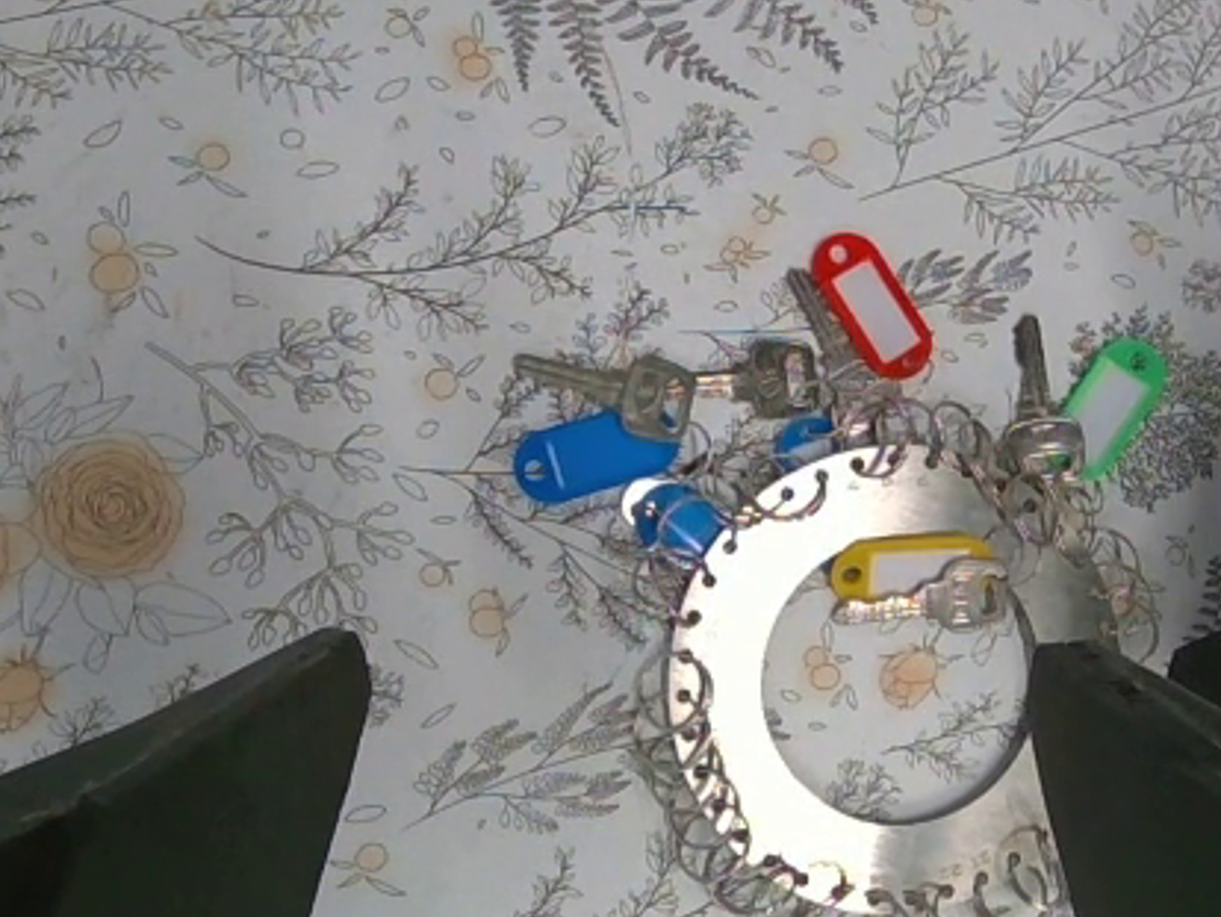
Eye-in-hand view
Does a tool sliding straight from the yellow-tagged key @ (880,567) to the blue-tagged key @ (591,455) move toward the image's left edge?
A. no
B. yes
B.
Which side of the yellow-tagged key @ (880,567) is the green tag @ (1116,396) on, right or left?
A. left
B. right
B.
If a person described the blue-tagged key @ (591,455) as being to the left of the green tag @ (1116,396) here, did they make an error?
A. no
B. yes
A.
